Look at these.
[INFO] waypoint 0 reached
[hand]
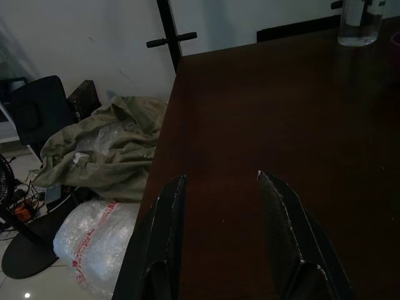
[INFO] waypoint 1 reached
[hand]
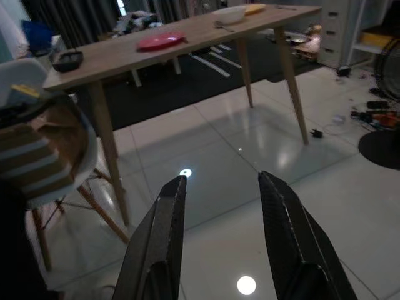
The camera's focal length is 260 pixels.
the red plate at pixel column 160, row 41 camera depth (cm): 98
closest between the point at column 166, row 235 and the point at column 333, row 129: point at column 166, row 235
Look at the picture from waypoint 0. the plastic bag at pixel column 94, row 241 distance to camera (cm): 83
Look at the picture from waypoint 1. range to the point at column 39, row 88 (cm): 100
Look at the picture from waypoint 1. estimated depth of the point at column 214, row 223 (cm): 111
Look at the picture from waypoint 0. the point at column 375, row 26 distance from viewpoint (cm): 55
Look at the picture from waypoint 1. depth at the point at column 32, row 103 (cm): 95
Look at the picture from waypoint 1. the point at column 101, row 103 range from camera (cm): 97
